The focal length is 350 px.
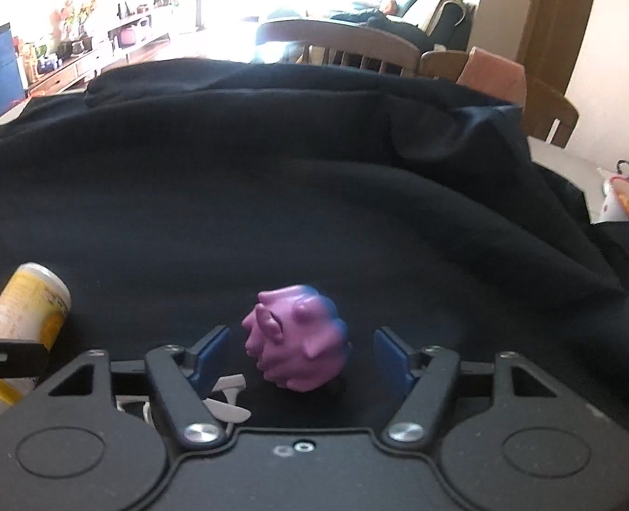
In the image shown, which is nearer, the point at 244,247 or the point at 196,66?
the point at 244,247

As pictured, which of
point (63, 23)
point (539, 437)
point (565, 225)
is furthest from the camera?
point (63, 23)

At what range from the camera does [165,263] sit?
9.00 inches

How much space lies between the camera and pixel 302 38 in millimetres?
803

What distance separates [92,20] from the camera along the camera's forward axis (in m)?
2.182

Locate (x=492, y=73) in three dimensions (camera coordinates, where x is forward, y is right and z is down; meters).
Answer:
(0.692, 0.445, -0.447)

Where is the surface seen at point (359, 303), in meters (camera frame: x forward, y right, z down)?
(0.220, 0.029, 0.030)

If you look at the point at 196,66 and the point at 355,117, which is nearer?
the point at 355,117

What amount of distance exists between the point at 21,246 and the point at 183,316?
0.603 feet

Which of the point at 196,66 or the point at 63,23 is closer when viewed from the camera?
the point at 196,66

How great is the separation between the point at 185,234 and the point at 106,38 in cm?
349.9

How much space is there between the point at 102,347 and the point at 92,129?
23.4cm

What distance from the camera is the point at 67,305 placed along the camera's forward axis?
0.574 feet

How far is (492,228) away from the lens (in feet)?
0.724

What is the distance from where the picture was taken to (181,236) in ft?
0.807

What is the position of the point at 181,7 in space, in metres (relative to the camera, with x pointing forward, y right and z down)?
(3.387, -1.696, -3.196)

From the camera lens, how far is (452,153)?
269mm

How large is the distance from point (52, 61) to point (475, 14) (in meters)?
3.000

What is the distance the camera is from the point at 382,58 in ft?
2.546

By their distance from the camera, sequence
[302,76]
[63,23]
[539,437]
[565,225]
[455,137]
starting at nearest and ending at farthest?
[539,437] → [565,225] → [455,137] → [302,76] → [63,23]

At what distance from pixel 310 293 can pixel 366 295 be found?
2.87 inches

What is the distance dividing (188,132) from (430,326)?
0.266m

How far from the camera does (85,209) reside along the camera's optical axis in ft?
0.846
